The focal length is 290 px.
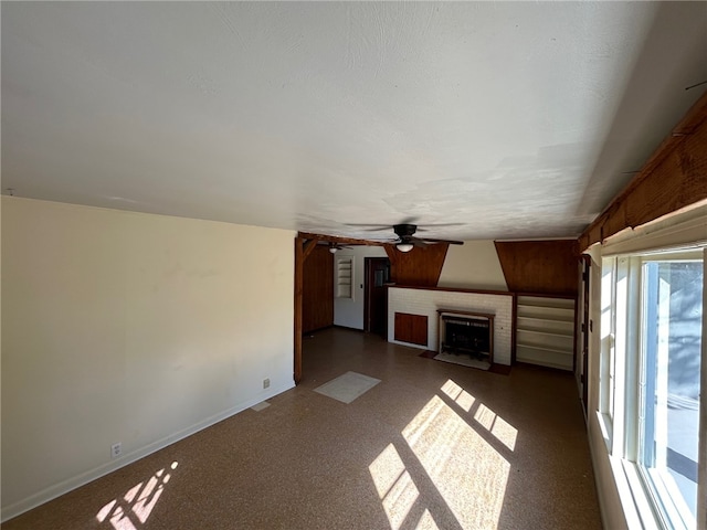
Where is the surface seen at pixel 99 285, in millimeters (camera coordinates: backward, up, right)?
(-2422, -171, -2123)

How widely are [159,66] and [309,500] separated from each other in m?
2.75

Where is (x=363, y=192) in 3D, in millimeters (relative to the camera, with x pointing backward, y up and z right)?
(-1695, 424, 62)

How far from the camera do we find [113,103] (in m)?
0.77

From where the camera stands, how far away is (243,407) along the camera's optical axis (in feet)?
11.6

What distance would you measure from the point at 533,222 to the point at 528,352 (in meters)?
3.29

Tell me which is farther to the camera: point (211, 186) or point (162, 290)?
point (162, 290)

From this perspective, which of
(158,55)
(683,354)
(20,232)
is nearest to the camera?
(158,55)

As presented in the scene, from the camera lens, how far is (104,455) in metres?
2.46

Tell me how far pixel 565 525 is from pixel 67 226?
14.0ft

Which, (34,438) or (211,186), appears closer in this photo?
(211,186)

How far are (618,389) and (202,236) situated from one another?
3.81m

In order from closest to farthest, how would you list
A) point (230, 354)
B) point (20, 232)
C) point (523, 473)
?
1. point (20, 232)
2. point (523, 473)
3. point (230, 354)

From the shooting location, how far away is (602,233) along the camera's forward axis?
2074 millimetres

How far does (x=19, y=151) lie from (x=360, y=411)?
3.55 meters

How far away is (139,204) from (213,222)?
95 centimetres

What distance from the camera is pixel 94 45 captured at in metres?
0.57

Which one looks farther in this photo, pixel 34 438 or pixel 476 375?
pixel 476 375

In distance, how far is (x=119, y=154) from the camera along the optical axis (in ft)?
3.74

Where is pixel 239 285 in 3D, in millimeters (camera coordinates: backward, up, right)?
(-3475, -245, -1373)

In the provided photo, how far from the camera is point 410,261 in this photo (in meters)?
6.45

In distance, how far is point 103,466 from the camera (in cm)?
246

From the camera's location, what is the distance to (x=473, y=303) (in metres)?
5.56
